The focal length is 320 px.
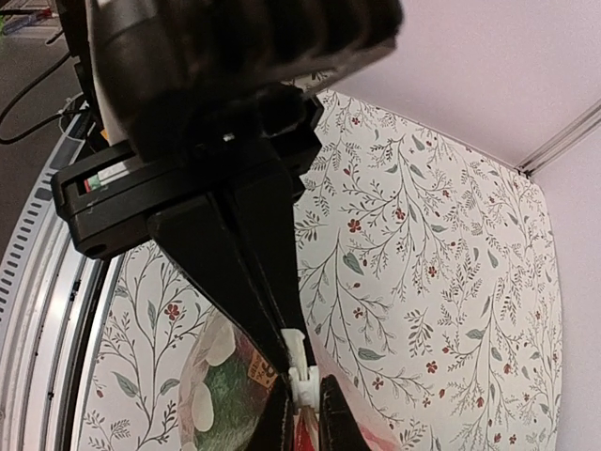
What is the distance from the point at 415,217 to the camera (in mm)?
434

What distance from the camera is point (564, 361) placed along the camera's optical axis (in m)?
0.408

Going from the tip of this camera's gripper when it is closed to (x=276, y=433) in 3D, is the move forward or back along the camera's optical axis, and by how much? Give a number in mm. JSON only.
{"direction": "back", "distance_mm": 31}

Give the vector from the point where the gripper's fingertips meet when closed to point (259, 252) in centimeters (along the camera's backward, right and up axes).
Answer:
(-0.3, -1.4, 4.3)

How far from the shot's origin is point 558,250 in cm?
50.4

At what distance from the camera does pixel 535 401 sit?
36.5 cm

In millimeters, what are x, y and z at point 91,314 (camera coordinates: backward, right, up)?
(-277, -221, -96)

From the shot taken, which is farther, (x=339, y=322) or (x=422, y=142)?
(x=422, y=142)

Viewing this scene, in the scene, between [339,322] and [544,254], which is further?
[544,254]

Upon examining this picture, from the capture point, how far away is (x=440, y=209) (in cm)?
45.3

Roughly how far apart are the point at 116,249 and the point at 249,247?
1.78 inches

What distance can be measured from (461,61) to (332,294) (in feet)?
1.389

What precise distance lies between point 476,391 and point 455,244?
0.215 metres

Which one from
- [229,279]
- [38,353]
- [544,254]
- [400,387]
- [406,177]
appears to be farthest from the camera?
[544,254]

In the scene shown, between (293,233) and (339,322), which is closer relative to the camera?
(293,233)

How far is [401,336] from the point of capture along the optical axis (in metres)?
0.357

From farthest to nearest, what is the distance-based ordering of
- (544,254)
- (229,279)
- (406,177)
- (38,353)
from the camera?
(544,254), (406,177), (38,353), (229,279)

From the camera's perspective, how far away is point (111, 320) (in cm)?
28.0

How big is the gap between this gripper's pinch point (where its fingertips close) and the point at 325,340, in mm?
253

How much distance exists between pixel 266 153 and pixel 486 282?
1.483ft

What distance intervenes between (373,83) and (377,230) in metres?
0.275

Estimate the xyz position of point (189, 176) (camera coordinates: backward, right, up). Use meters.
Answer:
(-0.089, -0.033, 0.014)

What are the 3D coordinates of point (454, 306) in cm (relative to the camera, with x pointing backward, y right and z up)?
(-39.3, 20.9, -11.4)

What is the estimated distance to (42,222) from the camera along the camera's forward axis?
11.51 inches

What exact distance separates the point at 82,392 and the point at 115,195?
0.970ft

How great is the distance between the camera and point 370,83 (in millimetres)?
512

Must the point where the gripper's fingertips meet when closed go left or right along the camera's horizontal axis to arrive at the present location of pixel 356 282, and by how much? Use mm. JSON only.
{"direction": "right", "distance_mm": 63}
